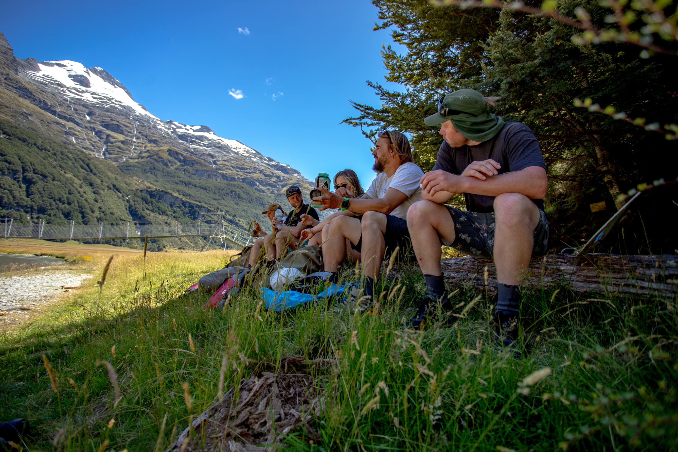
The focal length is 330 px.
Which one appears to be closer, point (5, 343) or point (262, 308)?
point (262, 308)

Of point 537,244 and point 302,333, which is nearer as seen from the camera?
point 302,333

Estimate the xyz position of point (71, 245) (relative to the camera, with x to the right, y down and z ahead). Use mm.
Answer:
(-44721, 3228, 54531)

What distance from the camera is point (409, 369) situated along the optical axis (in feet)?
4.17

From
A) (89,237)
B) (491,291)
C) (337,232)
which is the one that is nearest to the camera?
(491,291)

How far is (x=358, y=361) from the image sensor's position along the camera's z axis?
1194mm

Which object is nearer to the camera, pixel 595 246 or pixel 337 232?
pixel 595 246

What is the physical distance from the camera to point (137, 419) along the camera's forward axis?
151 cm

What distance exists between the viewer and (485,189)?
1.84 meters

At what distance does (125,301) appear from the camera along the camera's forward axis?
5.00 metres

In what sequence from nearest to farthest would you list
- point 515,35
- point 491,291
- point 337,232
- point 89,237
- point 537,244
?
point 537,244 → point 491,291 → point 337,232 → point 515,35 → point 89,237

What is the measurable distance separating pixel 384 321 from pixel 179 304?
2.02m

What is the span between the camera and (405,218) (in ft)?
9.82

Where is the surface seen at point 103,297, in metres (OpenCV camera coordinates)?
(-4.08, 1.24, 5.66)

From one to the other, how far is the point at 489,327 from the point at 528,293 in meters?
0.73

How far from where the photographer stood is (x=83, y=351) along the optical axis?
2551 millimetres

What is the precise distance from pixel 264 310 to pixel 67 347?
2393mm

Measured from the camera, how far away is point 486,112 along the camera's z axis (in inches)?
85.0

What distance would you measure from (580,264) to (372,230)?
1.34 meters

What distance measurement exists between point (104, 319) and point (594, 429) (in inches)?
133

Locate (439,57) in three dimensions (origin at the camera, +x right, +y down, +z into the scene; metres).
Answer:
(1.53, -2.59, 5.00)

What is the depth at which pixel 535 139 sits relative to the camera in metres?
1.98

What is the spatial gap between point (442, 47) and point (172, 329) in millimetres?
5029
